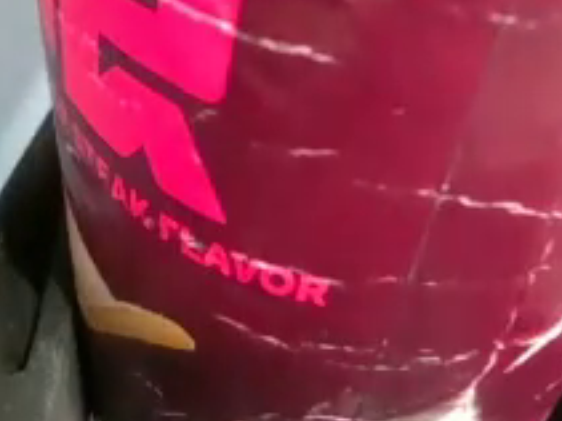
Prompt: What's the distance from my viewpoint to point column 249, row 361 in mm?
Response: about 77 millimeters

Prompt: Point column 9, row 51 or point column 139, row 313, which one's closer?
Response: point column 139, row 313

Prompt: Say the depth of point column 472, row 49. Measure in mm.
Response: about 52 millimeters

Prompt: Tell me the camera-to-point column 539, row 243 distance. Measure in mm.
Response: about 66 millimeters

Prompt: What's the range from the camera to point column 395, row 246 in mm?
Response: about 65 millimeters

